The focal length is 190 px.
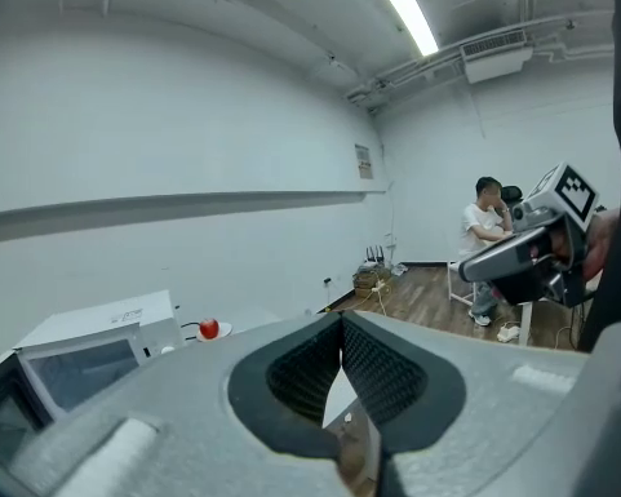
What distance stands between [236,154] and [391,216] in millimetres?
2828

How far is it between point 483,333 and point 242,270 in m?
2.142

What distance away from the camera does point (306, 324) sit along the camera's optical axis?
0.103m

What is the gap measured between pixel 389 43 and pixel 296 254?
301.0 cm

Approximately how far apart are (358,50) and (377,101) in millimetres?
1197

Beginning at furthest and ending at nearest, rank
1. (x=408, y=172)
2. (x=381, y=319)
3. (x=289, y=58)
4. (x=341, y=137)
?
1. (x=408, y=172)
2. (x=341, y=137)
3. (x=289, y=58)
4. (x=381, y=319)

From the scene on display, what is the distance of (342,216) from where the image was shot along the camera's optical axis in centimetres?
262.9

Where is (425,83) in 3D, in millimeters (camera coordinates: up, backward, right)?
(2876, -2289, 1940)

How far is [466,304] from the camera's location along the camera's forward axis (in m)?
1.716

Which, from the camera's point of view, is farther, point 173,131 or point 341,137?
point 341,137

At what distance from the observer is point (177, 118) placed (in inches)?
45.73

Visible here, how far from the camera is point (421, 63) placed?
176.1cm

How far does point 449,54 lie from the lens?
141.9cm

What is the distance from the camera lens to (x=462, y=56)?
1308 mm

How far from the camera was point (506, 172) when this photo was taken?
1.846 m

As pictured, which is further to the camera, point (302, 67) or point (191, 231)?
point (302, 67)

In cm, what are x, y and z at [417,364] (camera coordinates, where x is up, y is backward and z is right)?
(-3.9, -5.4, 3.3)

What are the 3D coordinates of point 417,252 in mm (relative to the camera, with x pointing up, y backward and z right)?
(-112, -3124, 1868)

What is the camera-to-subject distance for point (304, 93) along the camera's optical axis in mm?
1964

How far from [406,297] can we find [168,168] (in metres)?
2.769

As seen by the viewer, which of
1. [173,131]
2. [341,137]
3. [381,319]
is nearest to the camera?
[381,319]

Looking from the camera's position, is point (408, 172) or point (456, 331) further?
point (408, 172)

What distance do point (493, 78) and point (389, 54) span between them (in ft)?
5.923
